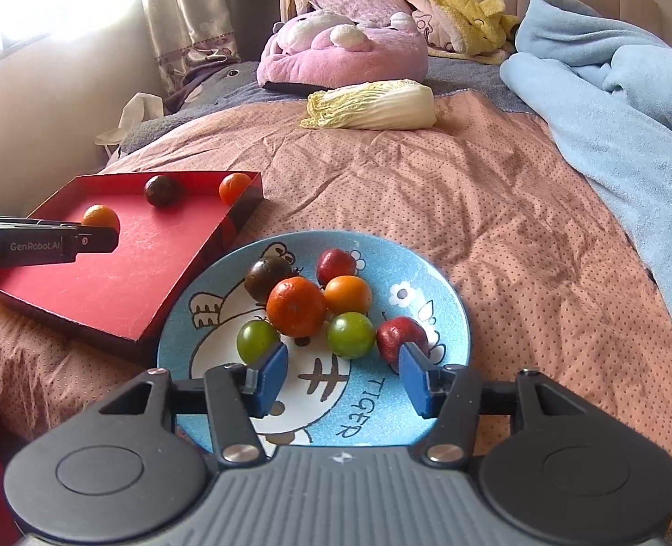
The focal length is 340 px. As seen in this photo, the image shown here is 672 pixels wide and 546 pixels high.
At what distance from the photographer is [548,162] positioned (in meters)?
0.38

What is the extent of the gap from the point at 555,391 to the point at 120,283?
0.34m

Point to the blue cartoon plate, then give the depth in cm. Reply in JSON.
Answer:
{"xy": [437, 275], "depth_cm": 23.9}

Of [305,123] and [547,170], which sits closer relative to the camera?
[547,170]

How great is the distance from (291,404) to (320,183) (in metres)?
0.26

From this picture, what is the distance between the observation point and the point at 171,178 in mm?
389

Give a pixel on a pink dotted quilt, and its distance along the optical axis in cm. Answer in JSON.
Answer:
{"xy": [506, 220], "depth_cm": 30.4}

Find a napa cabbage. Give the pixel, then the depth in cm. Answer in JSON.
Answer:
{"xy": [372, 104], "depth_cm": 45.5}

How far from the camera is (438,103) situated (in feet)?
1.71

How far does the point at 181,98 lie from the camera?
124.6 cm

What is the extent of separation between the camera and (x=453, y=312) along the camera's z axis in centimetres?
21.7

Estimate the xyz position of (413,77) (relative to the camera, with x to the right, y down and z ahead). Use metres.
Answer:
(0.148, -0.376, 0.580)

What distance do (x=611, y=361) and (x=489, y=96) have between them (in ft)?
2.05

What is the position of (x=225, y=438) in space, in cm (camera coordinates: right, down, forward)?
(-2.2, 3.3, 6.1)

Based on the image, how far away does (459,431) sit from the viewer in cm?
6.3

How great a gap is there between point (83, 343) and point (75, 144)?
133.8 cm

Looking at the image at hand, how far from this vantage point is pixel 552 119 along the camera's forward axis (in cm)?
39.0

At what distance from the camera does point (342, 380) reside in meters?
0.21

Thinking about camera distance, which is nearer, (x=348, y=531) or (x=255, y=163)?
(x=348, y=531)

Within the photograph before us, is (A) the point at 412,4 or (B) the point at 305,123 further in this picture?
(A) the point at 412,4

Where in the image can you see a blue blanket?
[631, 100]
